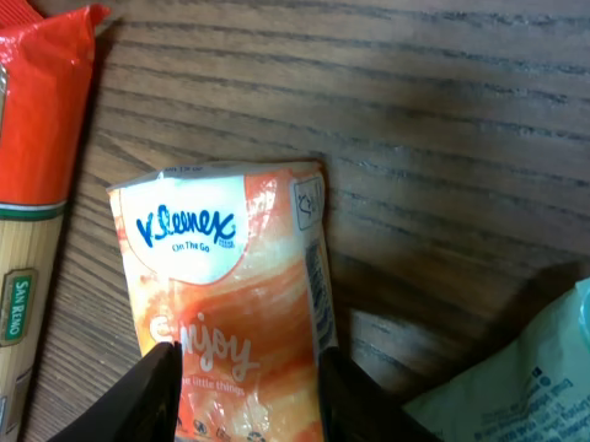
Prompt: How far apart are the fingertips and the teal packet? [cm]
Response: 6.1 centimetres

